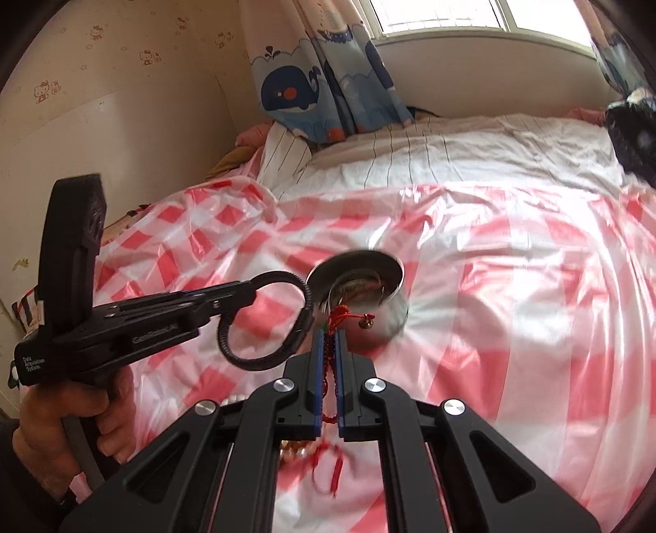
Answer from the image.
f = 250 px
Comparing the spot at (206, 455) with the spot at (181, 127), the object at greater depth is the spot at (181, 127).
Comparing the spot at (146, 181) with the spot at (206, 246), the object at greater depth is the spot at (146, 181).
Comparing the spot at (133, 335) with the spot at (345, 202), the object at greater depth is the spot at (345, 202).
